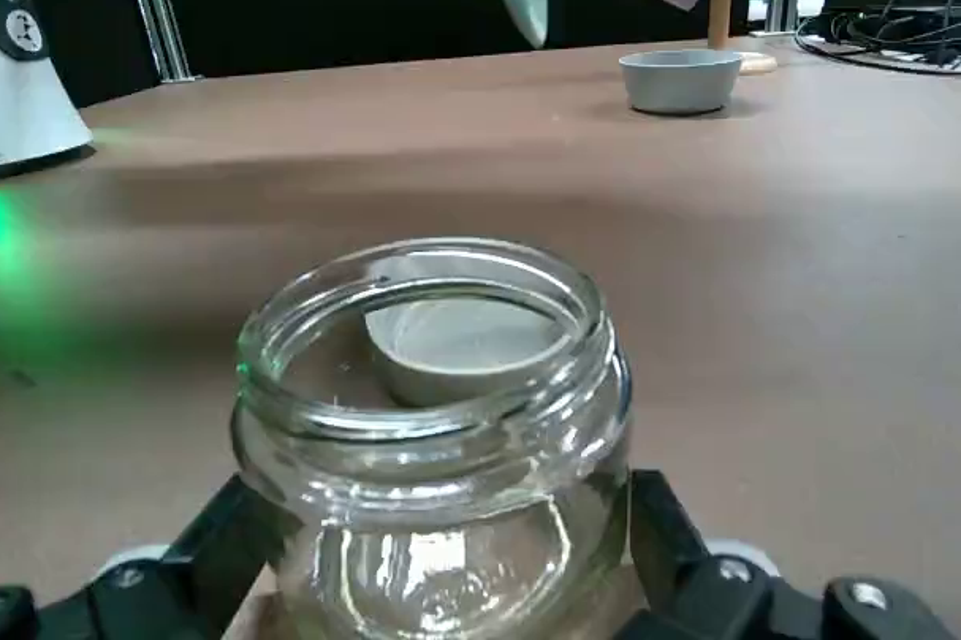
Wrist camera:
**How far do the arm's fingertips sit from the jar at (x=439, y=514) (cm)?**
4.6 cm.

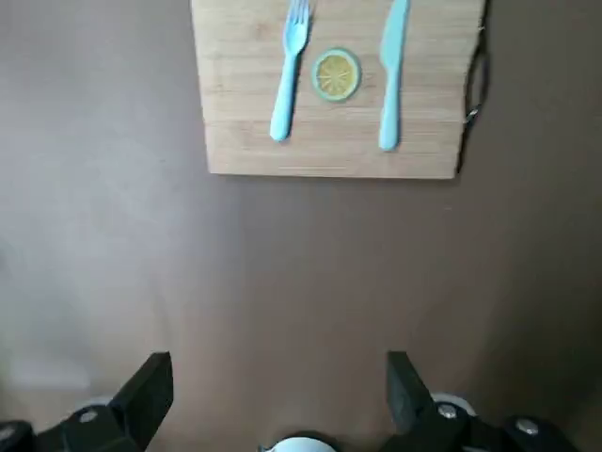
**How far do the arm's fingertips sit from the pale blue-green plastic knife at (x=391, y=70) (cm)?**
39.0 cm.

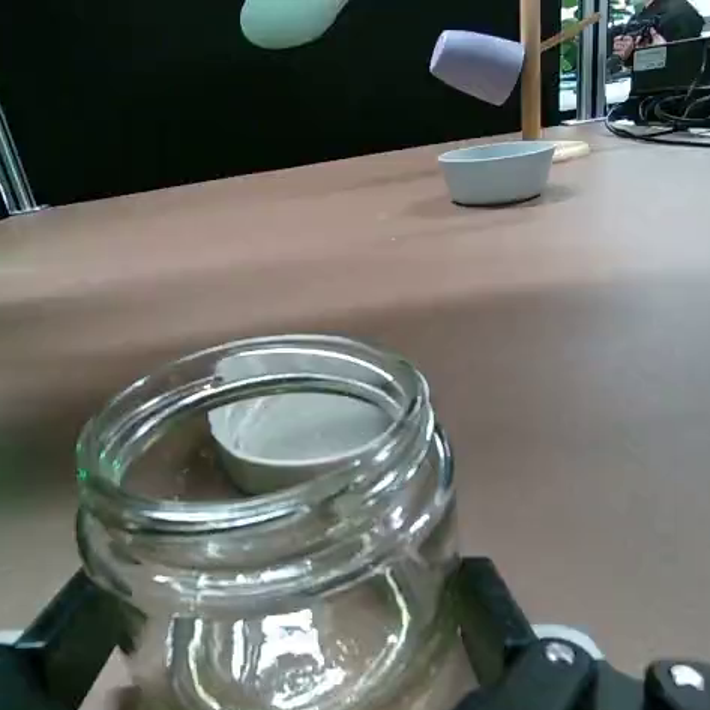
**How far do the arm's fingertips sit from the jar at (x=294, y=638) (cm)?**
4.2 cm.

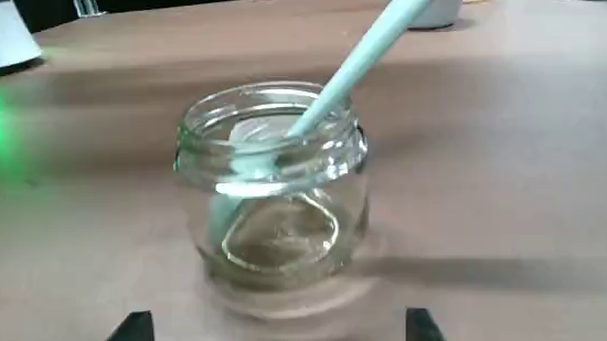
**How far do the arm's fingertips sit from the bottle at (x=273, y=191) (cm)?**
4.6 cm.

